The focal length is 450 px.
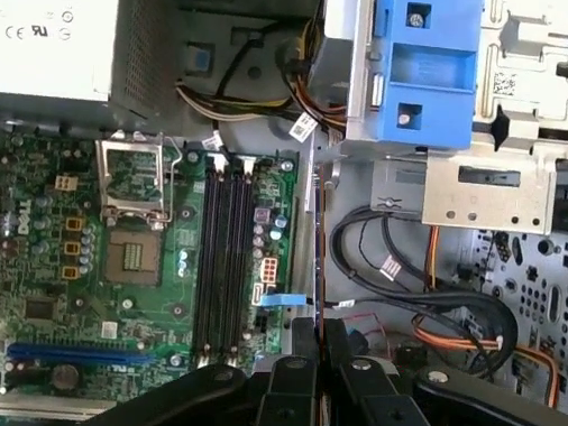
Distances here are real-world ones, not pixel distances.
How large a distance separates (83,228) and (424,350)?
0.908 ft

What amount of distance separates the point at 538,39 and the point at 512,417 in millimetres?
169

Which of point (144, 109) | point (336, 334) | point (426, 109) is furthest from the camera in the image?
point (144, 109)

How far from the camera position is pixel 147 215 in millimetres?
334

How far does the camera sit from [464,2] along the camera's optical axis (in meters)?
0.18

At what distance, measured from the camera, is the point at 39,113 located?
27.6 centimetres

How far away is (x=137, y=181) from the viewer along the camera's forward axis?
0.34 meters

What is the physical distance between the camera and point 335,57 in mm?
223

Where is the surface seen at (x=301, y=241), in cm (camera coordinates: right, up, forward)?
(1.4, -2.3, 35.4)

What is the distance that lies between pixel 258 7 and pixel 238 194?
138 millimetres

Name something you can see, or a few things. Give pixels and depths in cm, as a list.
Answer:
- open processor socket [133, 251]: 34.0 cm
- drive cage [514, 209]: 20.0 cm

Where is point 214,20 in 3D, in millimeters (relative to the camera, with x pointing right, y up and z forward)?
(-54, 150, 340)

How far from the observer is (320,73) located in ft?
0.84

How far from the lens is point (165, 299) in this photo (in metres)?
0.34

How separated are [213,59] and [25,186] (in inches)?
6.81

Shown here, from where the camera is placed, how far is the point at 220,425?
0.337 ft

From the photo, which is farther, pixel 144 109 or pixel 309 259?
pixel 309 259

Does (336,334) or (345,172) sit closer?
(336,334)
